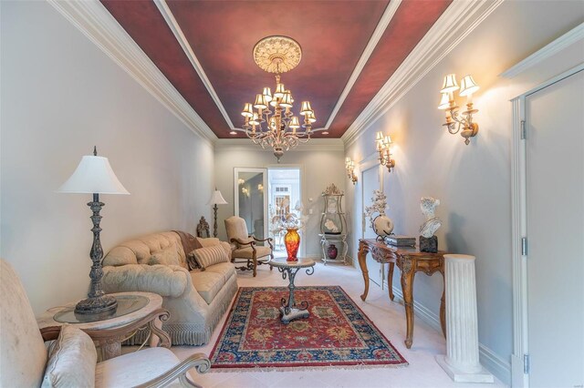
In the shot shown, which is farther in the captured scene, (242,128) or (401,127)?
(242,128)

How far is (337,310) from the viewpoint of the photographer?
3.45 meters

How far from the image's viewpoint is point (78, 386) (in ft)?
3.61

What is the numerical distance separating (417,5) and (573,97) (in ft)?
4.61

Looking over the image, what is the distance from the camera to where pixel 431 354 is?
241 centimetres

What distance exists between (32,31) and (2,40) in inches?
10.0

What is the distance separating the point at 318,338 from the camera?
2727 millimetres

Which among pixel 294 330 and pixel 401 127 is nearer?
pixel 294 330

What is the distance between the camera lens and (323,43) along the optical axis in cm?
288

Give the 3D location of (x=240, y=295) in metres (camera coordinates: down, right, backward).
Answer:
(1.49, -0.76, -4.06)

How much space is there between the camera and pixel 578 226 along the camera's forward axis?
5.01 feet

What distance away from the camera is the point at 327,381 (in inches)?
81.7

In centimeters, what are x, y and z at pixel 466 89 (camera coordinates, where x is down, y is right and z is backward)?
(-83, 138, -219)

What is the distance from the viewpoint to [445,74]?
2.69 metres

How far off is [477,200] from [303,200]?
4801 millimetres

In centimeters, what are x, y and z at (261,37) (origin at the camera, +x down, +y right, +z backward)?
(-157, -31, -279)

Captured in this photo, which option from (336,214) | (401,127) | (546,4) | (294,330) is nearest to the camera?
(546,4)

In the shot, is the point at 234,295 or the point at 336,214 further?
the point at 336,214

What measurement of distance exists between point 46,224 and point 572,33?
3434 mm

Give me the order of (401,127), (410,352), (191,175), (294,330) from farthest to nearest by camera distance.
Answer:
(191,175) > (401,127) > (294,330) > (410,352)

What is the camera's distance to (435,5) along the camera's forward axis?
233 centimetres

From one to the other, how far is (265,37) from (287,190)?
288 inches

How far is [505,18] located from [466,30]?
1.37 feet
